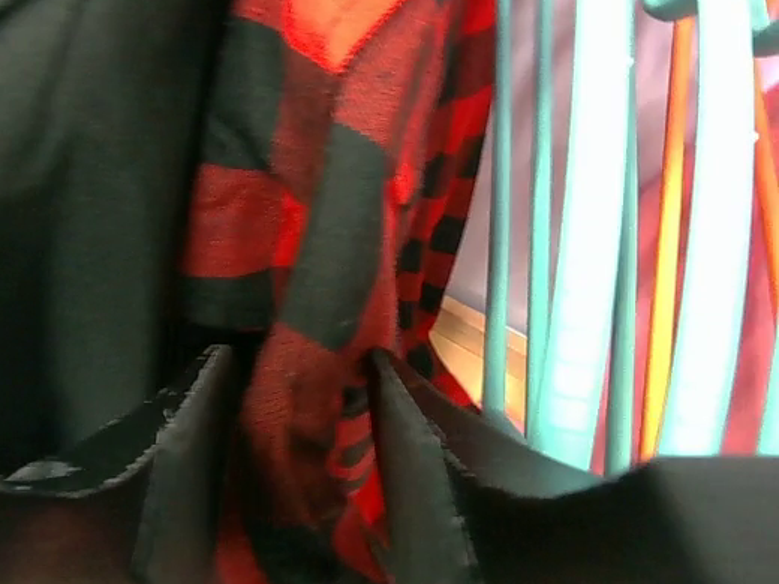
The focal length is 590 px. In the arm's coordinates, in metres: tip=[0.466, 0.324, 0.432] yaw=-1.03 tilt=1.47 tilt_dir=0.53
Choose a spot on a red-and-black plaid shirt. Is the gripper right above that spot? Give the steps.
Red-and-black plaid shirt: pixel (348, 116)
Going straight down, the gripper lands at: (298, 359)
Offset right in the picture ≈ 0.008 m
Offset up in the picture ≈ 0.019 m
Picture right, in the arm's axes = (cos(yaw), sin(yaw)) = (cos(-1.03), sin(-1.03)) = (0.515, -0.857)
Picture up, in the arm's axes = (-sin(yaw), cos(yaw)) = (0.857, 0.515)
Move = offset right · picture right + offset up · picture up = 0.008 · (0.515, -0.857) + 0.019 · (0.857, 0.515) = (0.020, 0.003) m
Goal = tip + move = (0.466, 0.324) + (0.020, 0.003) = (0.486, 0.327) m
Length of the move = √(0.020² + 0.003²) = 0.02022 m
Lined up (within 0.02 m)? 0.02022 ≥ 0.02, so no
